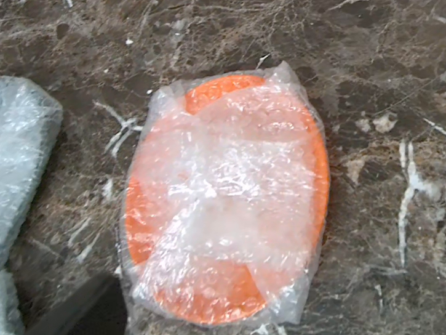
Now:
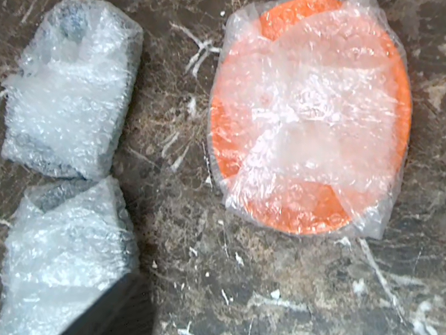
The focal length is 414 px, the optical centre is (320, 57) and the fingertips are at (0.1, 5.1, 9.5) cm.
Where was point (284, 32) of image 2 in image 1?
[207, 108]
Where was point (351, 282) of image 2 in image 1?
out of view
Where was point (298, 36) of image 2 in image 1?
[220, 111]
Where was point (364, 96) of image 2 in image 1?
[283, 170]
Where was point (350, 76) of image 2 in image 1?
[269, 150]
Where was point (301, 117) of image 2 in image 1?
[219, 192]
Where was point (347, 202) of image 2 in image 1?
[262, 283]
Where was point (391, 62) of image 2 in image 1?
[310, 135]
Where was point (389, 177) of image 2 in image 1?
[305, 252]
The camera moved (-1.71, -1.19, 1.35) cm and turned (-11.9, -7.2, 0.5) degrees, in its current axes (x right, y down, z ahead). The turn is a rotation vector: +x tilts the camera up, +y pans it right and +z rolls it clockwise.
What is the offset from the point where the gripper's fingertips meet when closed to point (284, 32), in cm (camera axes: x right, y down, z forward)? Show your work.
Same point in image 1: (207, 108)
Lens distortion: small
Without the rotation = (207, 108) rotated by (11.9, 7.2, -0.5) degrees = (262, 22)
Disparity in x = 262 - 284 = -22 px
Pixels from centre = 262 - 320 = -58 px
Depth = (focal length × move right - pixels from centre × move ahead) / disparity = (414 × (-1.71) - (-58) × 1.35) / (-22) = (-707.94 - (-78.3)) / (-22) = -629.64 / (-22) = 28.6 cm
Right of the camera = (x - centre x) × depth / focal length = (284 - 320) × 28.6 / 414 = -2.5 cm
Down from the camera = (y - centre y) × depth / focal length = (32 - 57) × 28.6 / 414 = -1.7 cm
Offset = (right, down, depth) - fingertips = (-2.5, -1.7, 28.6) - (0.1, 5.1, 9.5) = (-2.6, -6.8, 19.1) cm
Between the fingers? no
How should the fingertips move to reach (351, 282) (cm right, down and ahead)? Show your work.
Same point in image 1: out of view, so can't triangulate
Estimated depth ≈ 27.0 cm
Right of the camera ≈ 2.0 cm
Down from the camera ≈ 13.7 cm
Offset = (right, down, depth) - fingertips = (2.0, 13.7, 27.0) - (0.1, 5.1, 9.5) = (1.9, 8.6, 17.5) cm
Between the fingers? no
